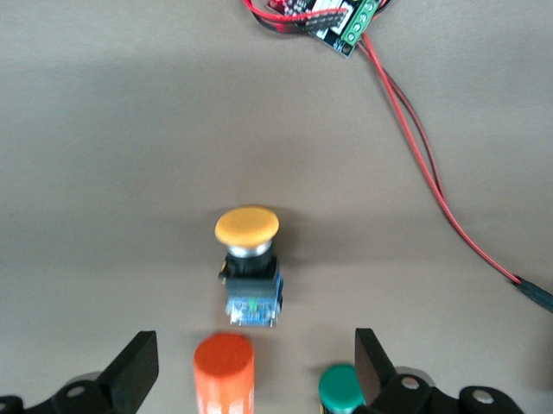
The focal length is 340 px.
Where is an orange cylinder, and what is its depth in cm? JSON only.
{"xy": [223, 358], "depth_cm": 25.4}
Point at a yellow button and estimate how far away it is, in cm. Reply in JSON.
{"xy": [246, 228], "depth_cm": 20.4}
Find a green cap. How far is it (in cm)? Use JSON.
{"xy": [340, 392], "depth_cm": 26.0}
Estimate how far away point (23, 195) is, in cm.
23.2
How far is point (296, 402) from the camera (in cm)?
30.6
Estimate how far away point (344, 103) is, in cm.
18.9
